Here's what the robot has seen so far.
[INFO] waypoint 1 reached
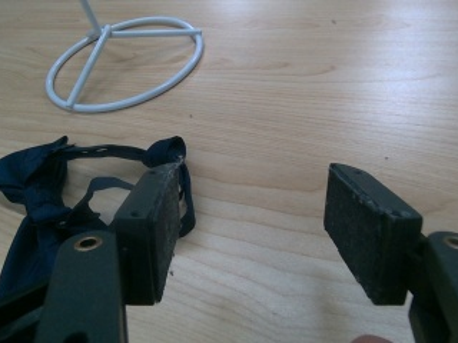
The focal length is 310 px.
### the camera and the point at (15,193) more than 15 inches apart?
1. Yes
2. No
2

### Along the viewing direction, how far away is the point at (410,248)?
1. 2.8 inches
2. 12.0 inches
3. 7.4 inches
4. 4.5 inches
1

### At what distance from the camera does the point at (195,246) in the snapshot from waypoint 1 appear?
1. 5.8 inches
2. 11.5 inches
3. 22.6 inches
1

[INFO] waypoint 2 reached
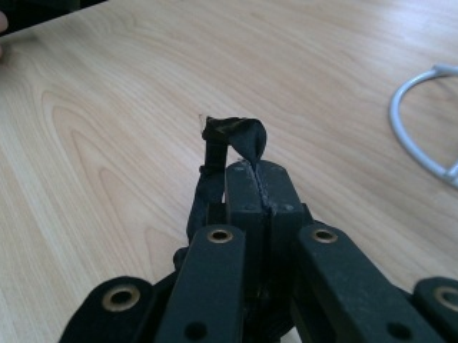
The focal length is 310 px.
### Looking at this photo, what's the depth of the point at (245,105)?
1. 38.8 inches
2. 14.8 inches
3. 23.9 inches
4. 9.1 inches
4

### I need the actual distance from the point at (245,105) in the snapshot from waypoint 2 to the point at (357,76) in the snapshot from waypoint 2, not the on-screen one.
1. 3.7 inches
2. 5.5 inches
1

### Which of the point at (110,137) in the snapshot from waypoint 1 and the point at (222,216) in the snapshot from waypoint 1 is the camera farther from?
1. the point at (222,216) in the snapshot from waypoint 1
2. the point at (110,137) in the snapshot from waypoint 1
2

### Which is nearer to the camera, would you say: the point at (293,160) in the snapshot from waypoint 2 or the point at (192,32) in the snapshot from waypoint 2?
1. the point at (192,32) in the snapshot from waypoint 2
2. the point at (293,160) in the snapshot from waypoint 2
2

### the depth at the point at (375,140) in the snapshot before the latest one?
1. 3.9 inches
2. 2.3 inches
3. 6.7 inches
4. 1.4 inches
3

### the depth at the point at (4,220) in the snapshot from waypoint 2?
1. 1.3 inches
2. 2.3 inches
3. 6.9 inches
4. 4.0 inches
3

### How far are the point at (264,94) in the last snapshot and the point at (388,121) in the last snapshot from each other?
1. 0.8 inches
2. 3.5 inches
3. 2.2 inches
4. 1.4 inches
2

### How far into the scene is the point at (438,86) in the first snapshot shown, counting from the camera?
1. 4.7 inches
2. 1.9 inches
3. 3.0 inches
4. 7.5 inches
4

